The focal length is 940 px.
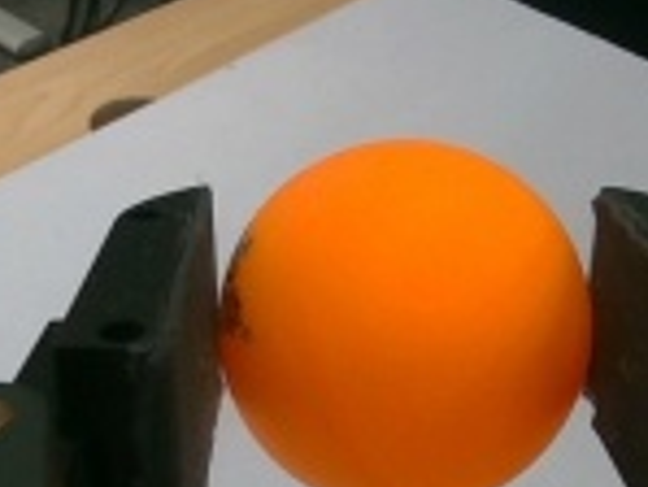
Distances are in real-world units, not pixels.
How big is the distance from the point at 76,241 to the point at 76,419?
13.43 inches

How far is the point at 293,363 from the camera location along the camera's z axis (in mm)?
107

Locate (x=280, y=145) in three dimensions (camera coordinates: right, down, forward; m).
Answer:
(-0.021, -0.048, 0.484)

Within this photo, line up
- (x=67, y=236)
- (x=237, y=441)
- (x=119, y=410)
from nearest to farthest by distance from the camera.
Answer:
1. (x=119, y=410)
2. (x=237, y=441)
3. (x=67, y=236)

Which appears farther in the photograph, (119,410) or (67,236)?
(67,236)

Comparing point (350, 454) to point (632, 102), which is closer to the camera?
point (350, 454)

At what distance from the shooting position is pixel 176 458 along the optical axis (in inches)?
3.33

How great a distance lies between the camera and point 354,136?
49.7 cm

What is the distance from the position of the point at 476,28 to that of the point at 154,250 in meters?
0.529

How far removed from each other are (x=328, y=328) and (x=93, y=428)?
0.104 ft

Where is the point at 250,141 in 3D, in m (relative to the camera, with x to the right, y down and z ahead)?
(-0.037, -0.050, 0.484)

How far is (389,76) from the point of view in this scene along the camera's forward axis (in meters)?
0.546

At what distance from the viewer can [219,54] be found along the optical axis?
591 mm

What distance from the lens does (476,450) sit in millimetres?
107

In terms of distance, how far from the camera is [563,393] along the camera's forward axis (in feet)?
0.368

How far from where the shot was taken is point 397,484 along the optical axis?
0.361ft
